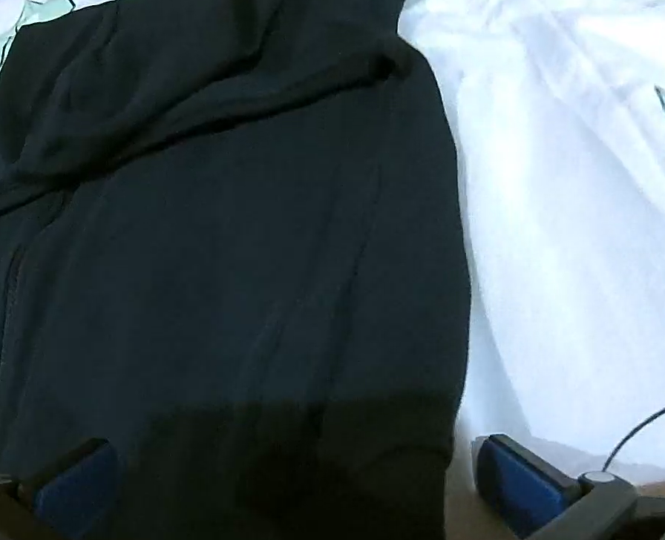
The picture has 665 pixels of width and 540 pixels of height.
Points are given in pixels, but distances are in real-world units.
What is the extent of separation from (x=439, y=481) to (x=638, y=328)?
0.234ft

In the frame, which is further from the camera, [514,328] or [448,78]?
[448,78]

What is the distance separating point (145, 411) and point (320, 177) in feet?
0.37

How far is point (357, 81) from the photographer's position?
0.811 feet

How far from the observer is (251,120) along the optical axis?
0.26m

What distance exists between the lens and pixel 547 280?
6.46 inches

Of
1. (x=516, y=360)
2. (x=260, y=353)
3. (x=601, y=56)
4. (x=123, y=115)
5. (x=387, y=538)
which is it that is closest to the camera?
(x=387, y=538)

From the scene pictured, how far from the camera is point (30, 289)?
239mm

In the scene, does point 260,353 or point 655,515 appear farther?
point 260,353

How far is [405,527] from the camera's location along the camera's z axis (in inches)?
5.20

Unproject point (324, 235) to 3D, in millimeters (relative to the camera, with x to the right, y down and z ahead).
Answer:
(-3, -13, 201)

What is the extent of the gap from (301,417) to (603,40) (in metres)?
0.21

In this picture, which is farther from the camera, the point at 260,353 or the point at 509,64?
the point at 509,64

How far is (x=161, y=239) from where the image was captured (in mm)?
229

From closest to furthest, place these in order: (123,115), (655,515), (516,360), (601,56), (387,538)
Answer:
(655,515)
(387,538)
(516,360)
(601,56)
(123,115)

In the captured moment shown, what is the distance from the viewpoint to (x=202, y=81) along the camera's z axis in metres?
0.28

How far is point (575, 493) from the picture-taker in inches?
3.35

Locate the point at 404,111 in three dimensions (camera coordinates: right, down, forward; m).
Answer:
(0.031, -0.066, 0.224)

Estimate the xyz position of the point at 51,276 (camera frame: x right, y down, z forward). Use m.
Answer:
(-0.134, 0.001, 0.242)

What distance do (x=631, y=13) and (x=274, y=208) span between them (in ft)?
0.67

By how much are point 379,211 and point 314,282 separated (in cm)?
3.6

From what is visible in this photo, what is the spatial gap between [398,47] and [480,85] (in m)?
0.04

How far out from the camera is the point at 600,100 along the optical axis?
199 mm
